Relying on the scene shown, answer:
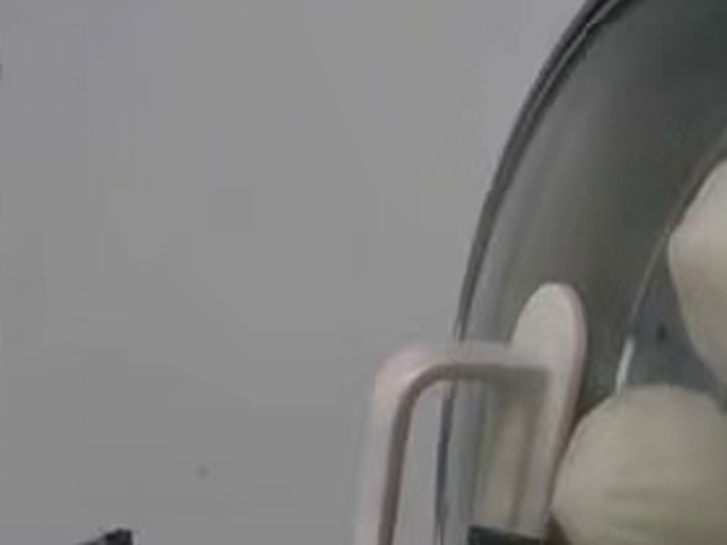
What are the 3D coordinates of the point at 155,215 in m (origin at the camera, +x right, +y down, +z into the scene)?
(-0.124, -0.034, 0.500)

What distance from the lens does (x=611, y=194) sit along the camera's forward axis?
336 mm

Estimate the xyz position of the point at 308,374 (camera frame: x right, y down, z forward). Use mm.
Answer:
(-34, 62, 518)

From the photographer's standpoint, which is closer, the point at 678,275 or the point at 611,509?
the point at 678,275

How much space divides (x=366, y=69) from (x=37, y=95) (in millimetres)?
191

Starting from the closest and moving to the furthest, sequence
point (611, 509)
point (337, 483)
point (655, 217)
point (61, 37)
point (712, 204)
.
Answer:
point (712, 204) → point (611, 509) → point (655, 217) → point (61, 37) → point (337, 483)

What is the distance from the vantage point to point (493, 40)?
1.716ft

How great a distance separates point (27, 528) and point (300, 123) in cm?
29.6

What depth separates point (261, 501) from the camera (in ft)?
1.697

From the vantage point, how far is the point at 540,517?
1.018 feet

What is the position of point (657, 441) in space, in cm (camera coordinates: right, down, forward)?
(9.4, 5.5, 28.4)

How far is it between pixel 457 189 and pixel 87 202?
0.219 metres

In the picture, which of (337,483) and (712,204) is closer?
(712,204)

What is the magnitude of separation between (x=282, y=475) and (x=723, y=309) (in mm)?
331

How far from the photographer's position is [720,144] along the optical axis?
0.306 m

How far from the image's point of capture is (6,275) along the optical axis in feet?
1.607

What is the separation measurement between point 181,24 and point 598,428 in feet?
1.081

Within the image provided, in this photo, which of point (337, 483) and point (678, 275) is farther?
point (337, 483)

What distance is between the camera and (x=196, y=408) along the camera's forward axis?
20.04 inches

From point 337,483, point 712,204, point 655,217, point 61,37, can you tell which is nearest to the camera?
point 712,204

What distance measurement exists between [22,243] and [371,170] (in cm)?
21.1

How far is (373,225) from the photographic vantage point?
1.705 feet

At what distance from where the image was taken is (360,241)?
1.703ft
